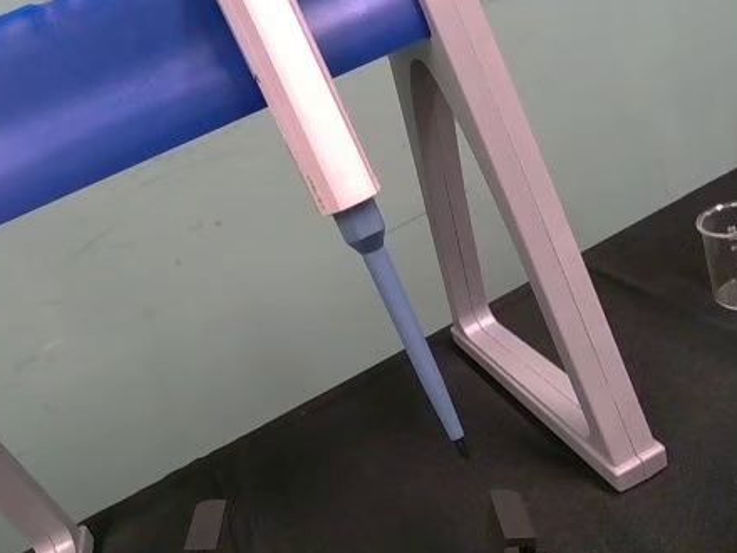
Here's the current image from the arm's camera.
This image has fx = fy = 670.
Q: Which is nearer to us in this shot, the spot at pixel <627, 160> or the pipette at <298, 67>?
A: Checking the spot at pixel <627, 160> against the pipette at <298, 67>, the one with less depth is the pipette at <298, 67>.
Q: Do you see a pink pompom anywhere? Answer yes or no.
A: no
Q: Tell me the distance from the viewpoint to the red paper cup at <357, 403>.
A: I don't see the red paper cup anywhere in the frame.
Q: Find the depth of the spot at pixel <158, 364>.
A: Relative to the camera, the spot at pixel <158, 364> sits at a depth of 0.670 meters.
